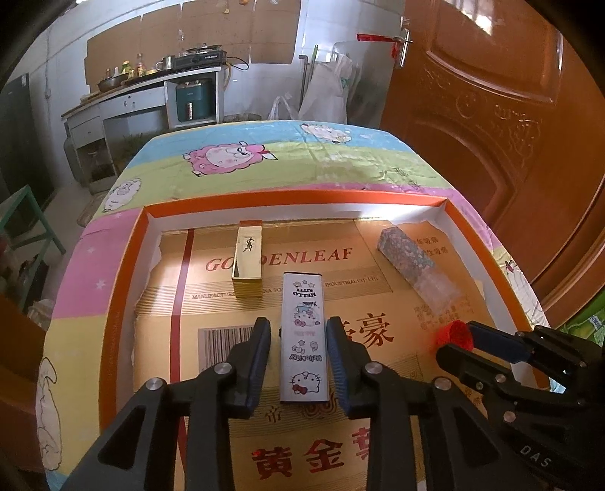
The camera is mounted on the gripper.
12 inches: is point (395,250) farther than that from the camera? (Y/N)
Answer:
N.
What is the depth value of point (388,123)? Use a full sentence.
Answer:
The z-distance from the camera to point (388,123) is 30.4 inches.
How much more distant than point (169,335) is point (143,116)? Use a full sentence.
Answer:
The depth of point (143,116) minus the depth of point (169,335) comes out to 41.0 inches.
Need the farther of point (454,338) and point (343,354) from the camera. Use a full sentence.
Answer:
Of point (454,338) and point (343,354), the more distant from the viewpoint is point (454,338).
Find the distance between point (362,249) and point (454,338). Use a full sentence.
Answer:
Measured in 3D, the distance from point (362,249) to point (454,338) is 4.0 inches.
